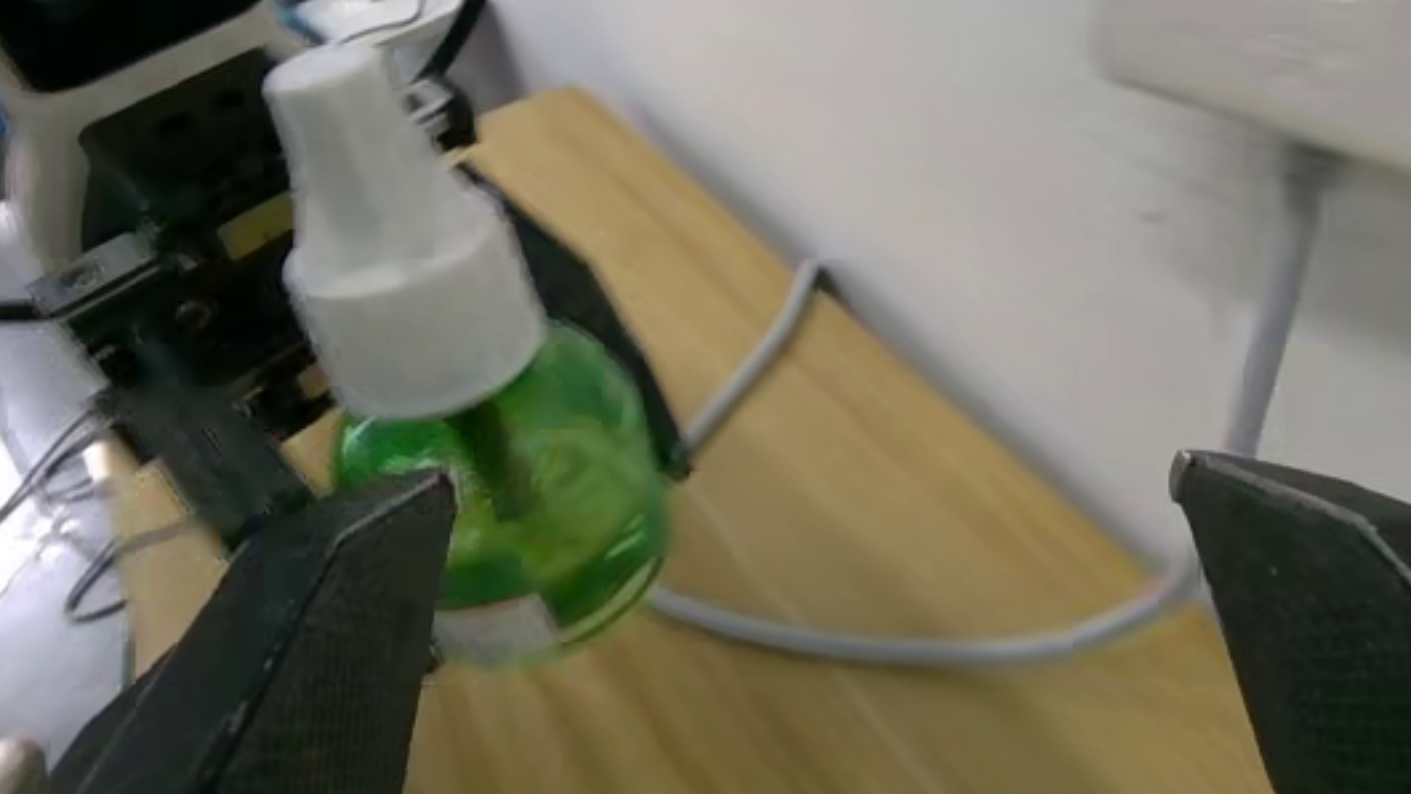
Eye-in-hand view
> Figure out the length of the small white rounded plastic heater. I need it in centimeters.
4.5 centimeters.
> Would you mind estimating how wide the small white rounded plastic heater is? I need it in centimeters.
2.4 centimeters.
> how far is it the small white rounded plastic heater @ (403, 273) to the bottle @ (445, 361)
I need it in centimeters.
1.3 centimeters.
